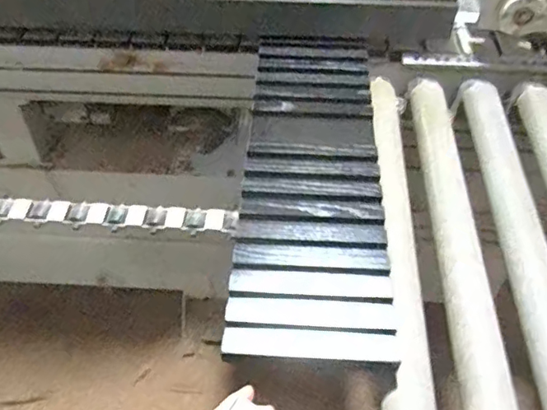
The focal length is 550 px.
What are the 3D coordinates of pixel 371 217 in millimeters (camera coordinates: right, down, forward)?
(117, 15, 657)

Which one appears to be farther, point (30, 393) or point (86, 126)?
point (30, 393)

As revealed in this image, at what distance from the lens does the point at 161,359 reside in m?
1.50

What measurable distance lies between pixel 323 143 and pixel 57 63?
570 mm

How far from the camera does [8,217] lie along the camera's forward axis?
27.59 inches

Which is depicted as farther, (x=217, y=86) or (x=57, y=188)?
(x=57, y=188)

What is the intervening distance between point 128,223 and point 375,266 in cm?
30.8

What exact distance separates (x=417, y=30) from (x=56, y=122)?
789mm

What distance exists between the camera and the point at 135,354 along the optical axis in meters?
1.52

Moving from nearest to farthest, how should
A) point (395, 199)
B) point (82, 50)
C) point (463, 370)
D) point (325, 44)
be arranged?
1. point (463, 370)
2. point (395, 199)
3. point (325, 44)
4. point (82, 50)

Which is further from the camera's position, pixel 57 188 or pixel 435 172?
pixel 57 188

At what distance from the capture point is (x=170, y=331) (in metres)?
1.54

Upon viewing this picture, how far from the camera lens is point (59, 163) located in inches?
48.81

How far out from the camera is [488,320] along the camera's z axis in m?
0.60

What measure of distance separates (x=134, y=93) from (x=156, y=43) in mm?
112

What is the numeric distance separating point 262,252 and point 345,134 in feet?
0.76

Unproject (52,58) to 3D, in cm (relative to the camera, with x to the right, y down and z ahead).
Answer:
(-40.9, -27.2, 101.1)

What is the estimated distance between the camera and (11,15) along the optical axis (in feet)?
3.22

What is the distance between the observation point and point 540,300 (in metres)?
0.62

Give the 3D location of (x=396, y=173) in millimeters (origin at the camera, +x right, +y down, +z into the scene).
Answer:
(168, -43, 747)

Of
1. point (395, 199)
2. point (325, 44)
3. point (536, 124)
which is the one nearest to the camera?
point (395, 199)

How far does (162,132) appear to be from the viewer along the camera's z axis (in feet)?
4.17

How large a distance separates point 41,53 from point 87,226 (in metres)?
0.48
